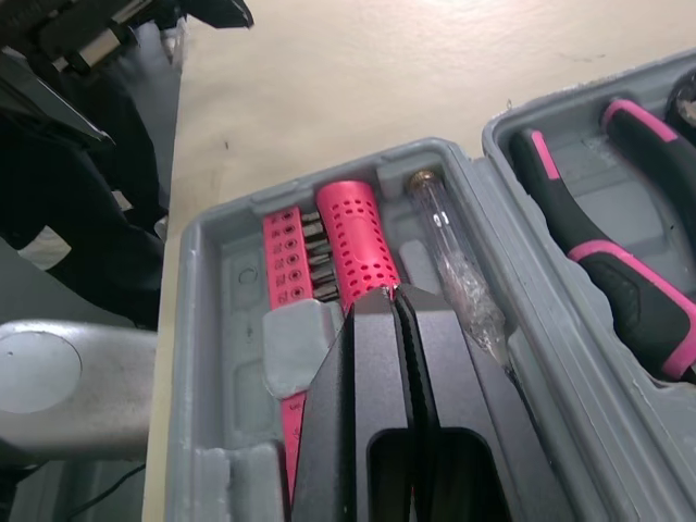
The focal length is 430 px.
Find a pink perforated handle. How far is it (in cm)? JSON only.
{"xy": [346, 203], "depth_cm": 16.6}
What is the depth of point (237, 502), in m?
0.121
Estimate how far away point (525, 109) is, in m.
0.170
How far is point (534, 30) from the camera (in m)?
0.227
